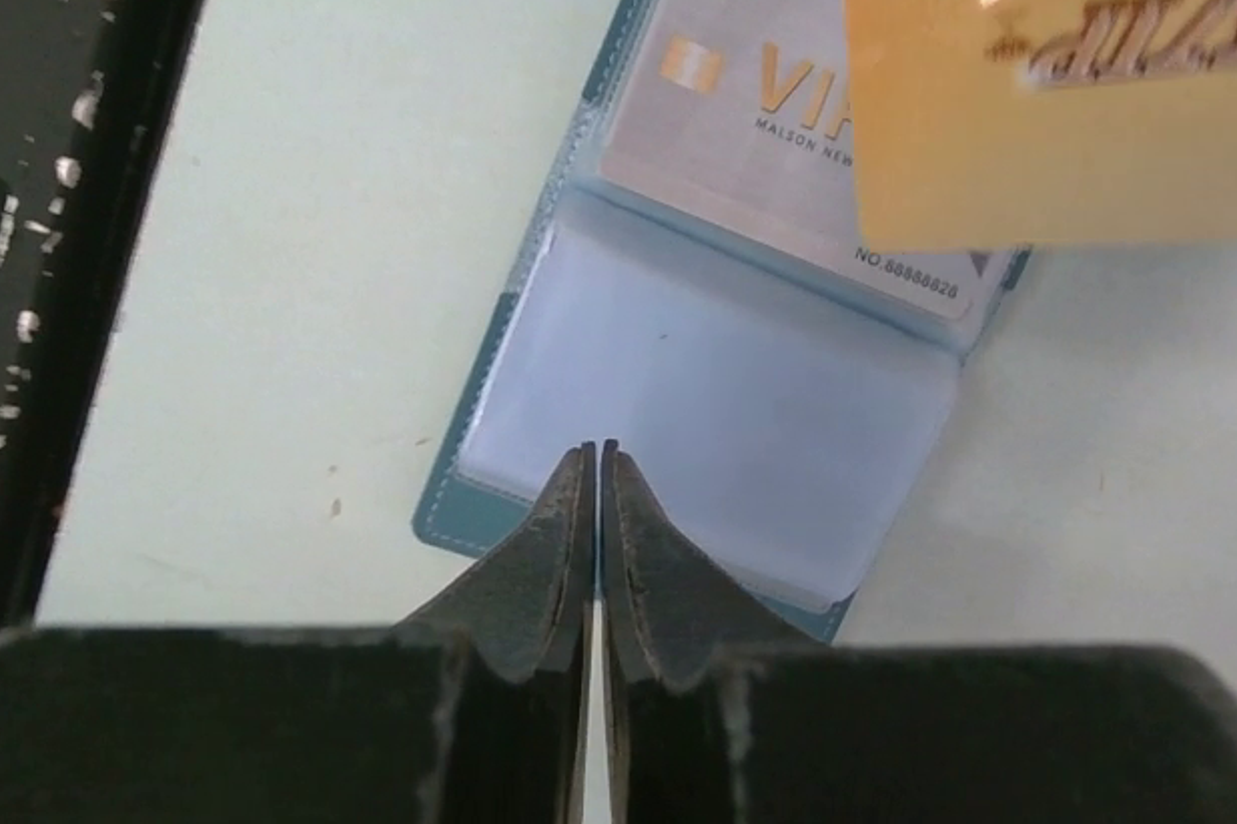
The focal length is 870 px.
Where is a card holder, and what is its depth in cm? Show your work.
Location: (706, 335)
Opposite edges: (546, 185), (964, 354)
Size in pixels = √((964 - 546)² + (354 - 185)²) = 451 px
True size ≈ 9.9 cm
Distance = focal length × true size / size in pixels = 870 × 9.9 / 451 = 19.1 cm
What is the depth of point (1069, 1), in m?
0.107
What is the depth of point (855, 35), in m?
0.121
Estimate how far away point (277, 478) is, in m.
0.192
